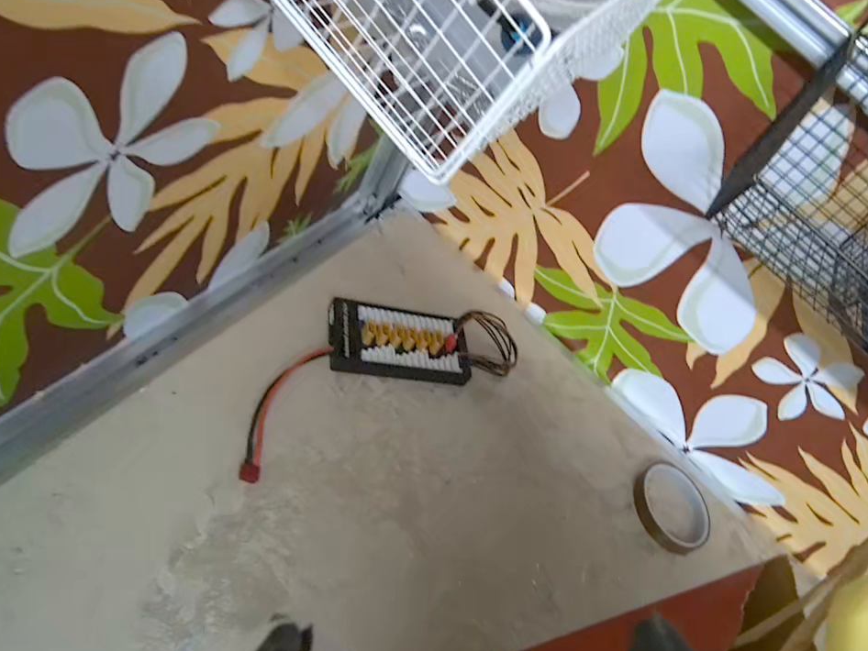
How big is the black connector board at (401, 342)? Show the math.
Physical size ≈ 13.5 cm
Opposite edges: (330, 333), (466, 351)
Size in the image = √((466 − 330)² + (351 − 333)²) = 137 px
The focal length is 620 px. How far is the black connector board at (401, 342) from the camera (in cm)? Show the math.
Distance from the camera = focal length × physical size ÷ size in the image = 620 × 13.5 ÷ 137 = 61.1 cm
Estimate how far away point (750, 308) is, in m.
0.627
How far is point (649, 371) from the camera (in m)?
0.719
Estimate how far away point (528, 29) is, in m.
0.230
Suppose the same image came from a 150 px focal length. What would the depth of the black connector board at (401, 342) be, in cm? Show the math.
Distance from the camera = focal length × physical size ÷ size in the image = 150 × 13.5 ÷ 137 = 14.8 cm
